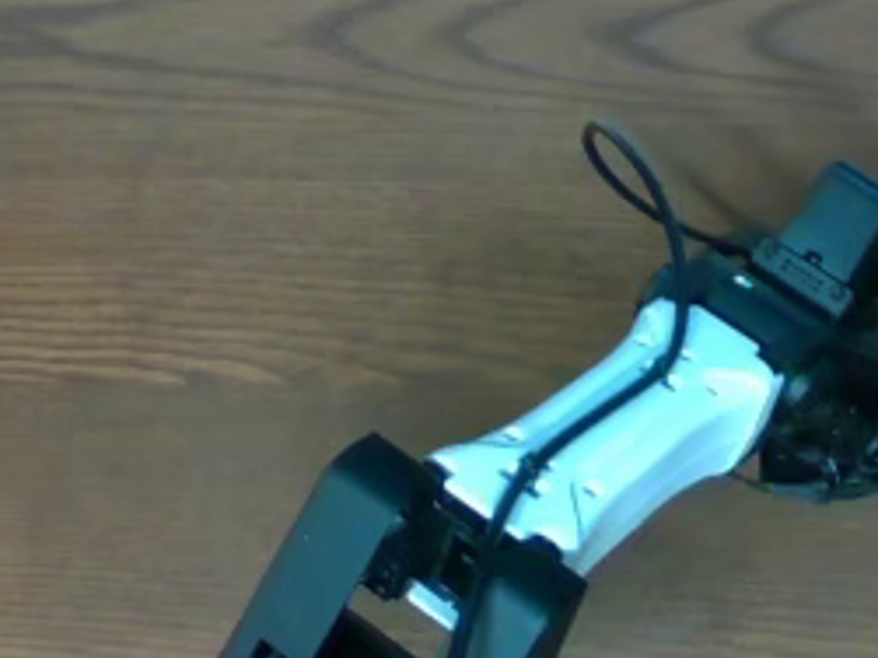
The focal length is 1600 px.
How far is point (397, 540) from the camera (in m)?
0.541
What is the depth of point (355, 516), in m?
0.507
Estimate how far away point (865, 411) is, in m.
0.790
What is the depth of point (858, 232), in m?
0.716
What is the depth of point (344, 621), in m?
0.548
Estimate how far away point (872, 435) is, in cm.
80.2
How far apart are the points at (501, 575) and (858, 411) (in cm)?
33.1
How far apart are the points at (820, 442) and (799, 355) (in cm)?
14.2
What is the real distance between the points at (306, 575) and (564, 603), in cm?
8.7
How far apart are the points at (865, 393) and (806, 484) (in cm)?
6.8
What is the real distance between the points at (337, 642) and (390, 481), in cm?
6.2
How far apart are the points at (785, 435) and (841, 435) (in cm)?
3.1
